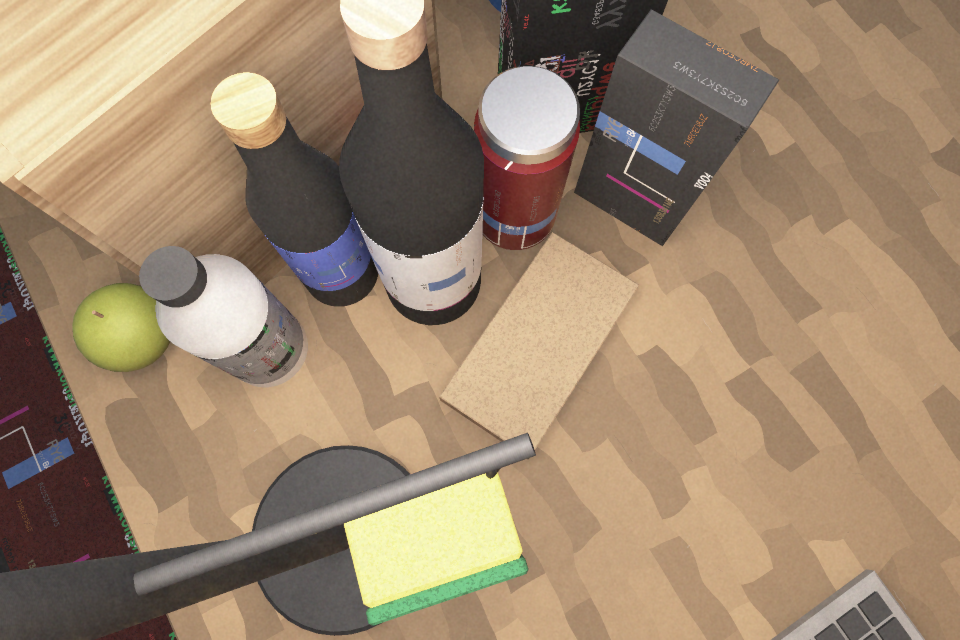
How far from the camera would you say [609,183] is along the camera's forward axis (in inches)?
19.75

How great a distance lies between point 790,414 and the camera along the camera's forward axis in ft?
1.641

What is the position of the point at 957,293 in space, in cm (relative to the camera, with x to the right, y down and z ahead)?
(37.9, -2.1, 52.7)

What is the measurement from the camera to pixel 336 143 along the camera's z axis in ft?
1.510

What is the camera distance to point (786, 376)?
20.00 inches

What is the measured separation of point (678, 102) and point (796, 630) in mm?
356

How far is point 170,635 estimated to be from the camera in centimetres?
103.6

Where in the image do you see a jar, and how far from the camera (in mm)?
[525, 153], 388 mm

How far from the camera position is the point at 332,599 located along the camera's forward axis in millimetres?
450

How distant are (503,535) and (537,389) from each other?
23.8 cm

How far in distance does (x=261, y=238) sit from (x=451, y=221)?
0.629 feet

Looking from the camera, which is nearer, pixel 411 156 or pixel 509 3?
pixel 411 156

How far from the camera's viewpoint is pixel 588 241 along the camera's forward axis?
1.760 ft

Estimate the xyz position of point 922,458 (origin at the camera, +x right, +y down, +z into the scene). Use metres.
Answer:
(0.328, 0.103, 0.492)

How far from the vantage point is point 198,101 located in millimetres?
334

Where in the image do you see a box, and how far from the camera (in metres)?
[539, 342], 0.493 metres

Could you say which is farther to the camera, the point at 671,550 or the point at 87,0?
the point at 671,550

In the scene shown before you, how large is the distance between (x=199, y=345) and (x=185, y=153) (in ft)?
0.353

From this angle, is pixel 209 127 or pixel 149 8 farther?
pixel 209 127
